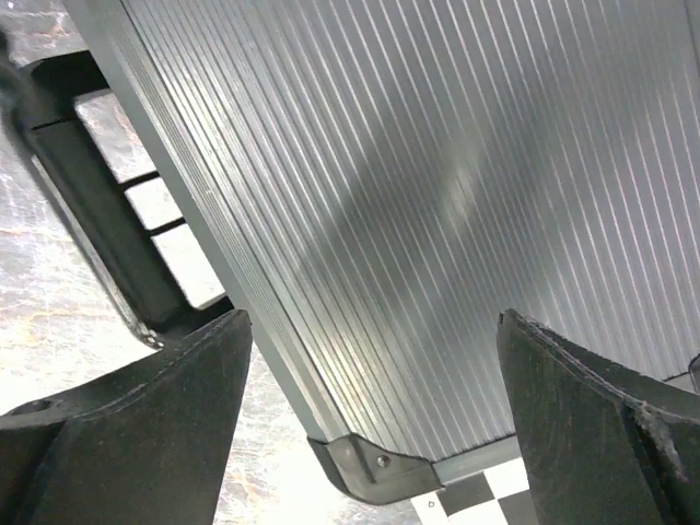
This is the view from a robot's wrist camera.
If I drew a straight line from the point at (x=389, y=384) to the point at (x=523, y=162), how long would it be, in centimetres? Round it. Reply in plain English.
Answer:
The point at (x=523, y=162) lies at a distance from the point at (x=389, y=384) of about 10 centimetres.
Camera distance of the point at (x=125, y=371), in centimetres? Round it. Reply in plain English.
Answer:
The camera sees the point at (x=125, y=371) at a depth of 10 centimetres.
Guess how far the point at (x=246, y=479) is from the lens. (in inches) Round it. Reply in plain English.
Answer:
The point at (x=246, y=479) is at a depth of 13 inches.
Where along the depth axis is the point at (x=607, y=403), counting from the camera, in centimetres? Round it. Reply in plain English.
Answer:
The point at (x=607, y=403) lies at roughly 8 centimetres from the camera.
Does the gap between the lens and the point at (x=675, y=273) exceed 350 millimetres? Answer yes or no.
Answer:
no
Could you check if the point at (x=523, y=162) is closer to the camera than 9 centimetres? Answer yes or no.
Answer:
no
